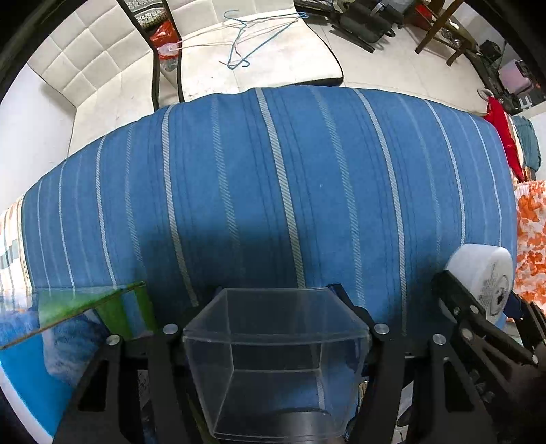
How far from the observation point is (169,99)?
0.480 meters

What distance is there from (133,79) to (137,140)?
64.4cm

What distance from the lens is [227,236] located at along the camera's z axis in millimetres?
116

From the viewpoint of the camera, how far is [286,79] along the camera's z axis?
408mm

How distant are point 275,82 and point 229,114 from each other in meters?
0.414

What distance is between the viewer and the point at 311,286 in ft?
0.384

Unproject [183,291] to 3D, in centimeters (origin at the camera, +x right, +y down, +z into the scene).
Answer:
(-5.6, 3.6, 11.7)

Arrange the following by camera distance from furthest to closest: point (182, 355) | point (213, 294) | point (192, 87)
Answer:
1. point (192, 87)
2. point (213, 294)
3. point (182, 355)

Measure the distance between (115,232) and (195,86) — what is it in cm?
48.0

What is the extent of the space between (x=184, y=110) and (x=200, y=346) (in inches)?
5.42

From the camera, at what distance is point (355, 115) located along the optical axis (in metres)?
0.112

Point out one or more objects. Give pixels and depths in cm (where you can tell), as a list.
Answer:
- clear plastic box [273,362]
- flat glossy blue-and-green package [68,321]
- blue striped cloth [273,188]: 11.5 cm

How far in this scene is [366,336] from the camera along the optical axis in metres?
0.068

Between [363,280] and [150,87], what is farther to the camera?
[150,87]

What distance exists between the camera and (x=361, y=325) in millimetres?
74

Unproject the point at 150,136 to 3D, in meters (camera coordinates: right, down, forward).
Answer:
(-0.085, -0.065, 0.114)

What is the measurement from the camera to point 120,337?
0.064 m

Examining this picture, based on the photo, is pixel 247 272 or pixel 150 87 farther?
pixel 150 87
